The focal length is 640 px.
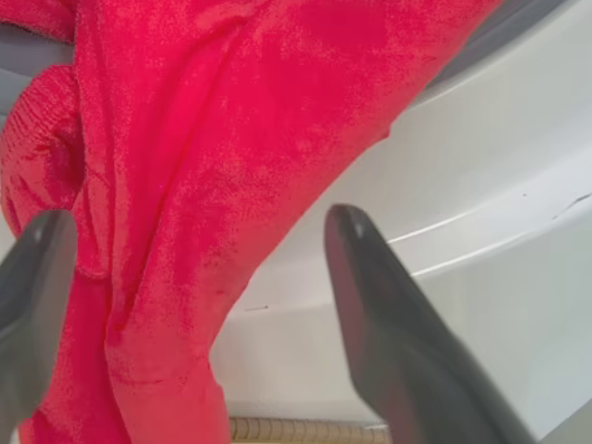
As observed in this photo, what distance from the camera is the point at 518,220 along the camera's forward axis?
0.295 m

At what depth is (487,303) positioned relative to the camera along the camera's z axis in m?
0.350

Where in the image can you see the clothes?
[197,100]

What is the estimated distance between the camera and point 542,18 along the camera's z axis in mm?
243

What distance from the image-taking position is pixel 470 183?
284mm

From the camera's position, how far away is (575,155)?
0.909 ft
